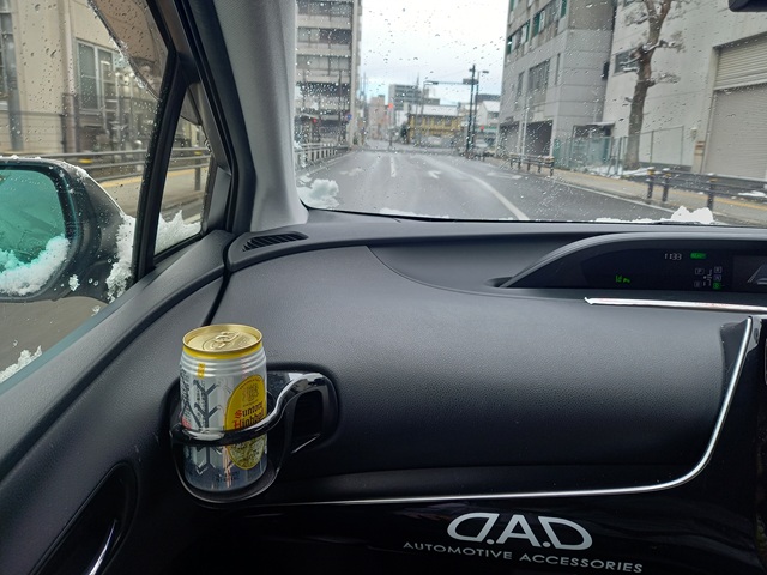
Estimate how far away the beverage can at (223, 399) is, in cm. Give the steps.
Endpoints: (223, 324), (223, 493)
Physical size ≈ 13.7 cm
Size in the image = 493 − 324 = 169 px
Focal length ≈ 550 px
Depth = focal length × physical size ÷ size in the image = 550 × 13.7 ÷ 169 = 44.6 cm
